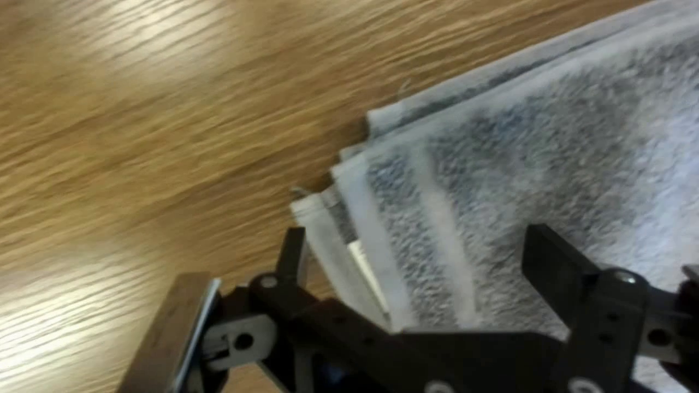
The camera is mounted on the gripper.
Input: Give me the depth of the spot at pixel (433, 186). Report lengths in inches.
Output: Around 6.8 inches
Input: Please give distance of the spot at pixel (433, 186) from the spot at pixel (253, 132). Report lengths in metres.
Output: Around 0.079 metres
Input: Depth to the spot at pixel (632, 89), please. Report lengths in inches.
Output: Around 6.3 inches
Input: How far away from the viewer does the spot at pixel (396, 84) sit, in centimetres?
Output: Around 16.2 centimetres
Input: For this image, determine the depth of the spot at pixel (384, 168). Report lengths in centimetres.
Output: Around 16.8 centimetres
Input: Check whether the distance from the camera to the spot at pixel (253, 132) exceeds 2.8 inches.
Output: Yes
